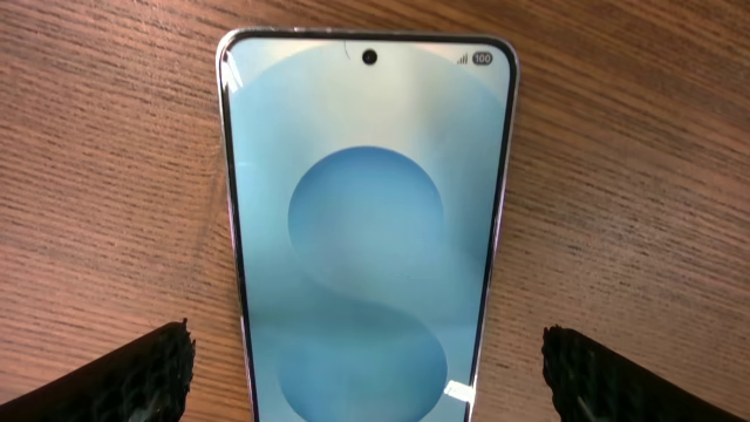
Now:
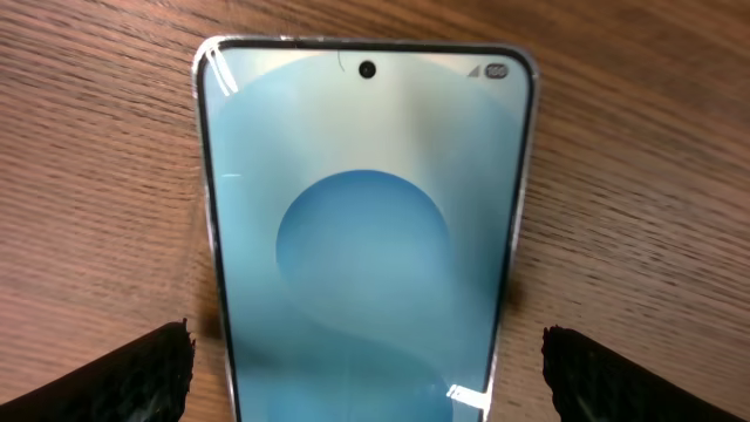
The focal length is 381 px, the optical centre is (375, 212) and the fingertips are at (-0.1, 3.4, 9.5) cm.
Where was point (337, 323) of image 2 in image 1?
[343, 286]
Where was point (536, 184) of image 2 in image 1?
[519, 161]
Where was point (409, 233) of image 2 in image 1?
[406, 204]
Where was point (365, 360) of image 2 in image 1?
[367, 321]
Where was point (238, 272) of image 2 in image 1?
[254, 240]
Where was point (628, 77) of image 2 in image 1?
[600, 65]
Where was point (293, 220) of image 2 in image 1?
[304, 192]
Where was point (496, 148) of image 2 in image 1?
[483, 128]
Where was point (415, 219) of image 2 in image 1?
[411, 191]
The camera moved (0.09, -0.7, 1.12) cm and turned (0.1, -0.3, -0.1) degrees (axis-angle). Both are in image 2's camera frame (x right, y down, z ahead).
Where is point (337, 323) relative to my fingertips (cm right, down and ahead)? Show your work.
Same point in image 1: (343, 286)
Lens distortion: small
Without the rotation = (343, 286) rotated by (-0.1, 0.3, 0.1) degrees = (345, 287)
Shift in y = 287 - 323 = -36 px
Pixels from centre = 287 - 212 = 75 px
Depth = (focal length * move down - pixels from centre * move ahead) / shift = (381 * (-0.7) - 75 * 1.12) / (-36) = (-266.7 - 84) / (-36) = -350.7 / (-36) = 9.7 cm
Right of the camera = (x - centre x) * depth / focal length = (337 - 375) * 9.7 / 381 = -1.0 cm
Down from the camera = (y - centre y) * depth / focal length = (323 - 212) * 9.7 / 381 = 2.8 cm
From the fingertips = (right, down, depth) - fingertips = (-1.0, 2.8, 9.7) - (-0.1, 3.4, 9.5) = (-0.9, -0.6, 0.2) cm
Is that point where the fingertips would close? yes
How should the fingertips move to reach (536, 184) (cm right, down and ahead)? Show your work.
Same point in image 1: (519, 161)
Lens distortion: small
Without the rotation = (519, 161) rotated by (-0.1, 0.3, 0.1) degrees = (521, 162)
Shift in y = 162 - 184 = -22 px
Pixels from centre = 162 - 212 = -50 px
Depth = (focal length * move down - pixels from centre * move ahead) / shift = (381 * (-0.7) - (-50) * 1.12) / (-22) = (-266.7 - (-56)) / (-22) = -210.7 / (-22) = 9.6 cm
Right of the camera = (x - centre x) * depth / focal length = (536 - 375) * 9.6 / 381 = 4.1 cm
Down from the camera = (y - centre y) * depth / focal length = (184 - 212) * 9.6 / 381 = -0.7 cm
From the fingertips = (right, down, depth) - fingertips = (4.1, -0.7, 9.6) - (-0.1, 3.4, 9.5) = (4.2, -4.1, 0.1) cm
Is that point where the fingertips would close? no
